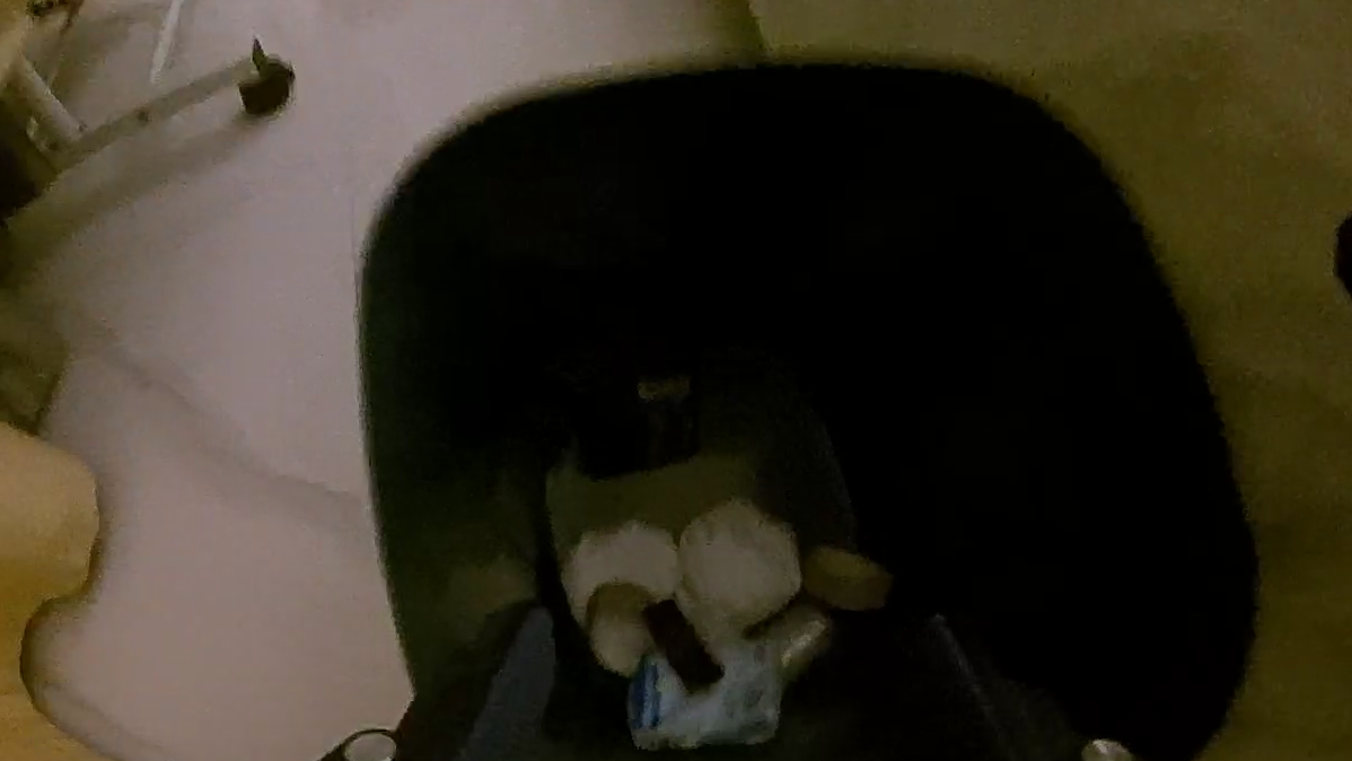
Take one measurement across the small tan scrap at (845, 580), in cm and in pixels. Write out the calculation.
Physical span ≈ 5.2 cm
Opposite edges: (803, 570), (889, 591)
Span in pixels = √((889 − 803)² + (591 − 570)²) = 89 px
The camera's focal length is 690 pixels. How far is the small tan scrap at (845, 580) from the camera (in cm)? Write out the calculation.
Depth = focal length × physical span ÷ span in pixels = 690 × 5.2 ÷ 89 = 40.3 cm
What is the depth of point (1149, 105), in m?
0.17
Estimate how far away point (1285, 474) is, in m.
0.15
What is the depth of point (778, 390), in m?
0.42
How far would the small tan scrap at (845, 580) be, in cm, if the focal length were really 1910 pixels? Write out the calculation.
Depth = focal length × physical span ÷ span in pixels = 1910 × 5.2 ÷ 89 = 111.6 cm
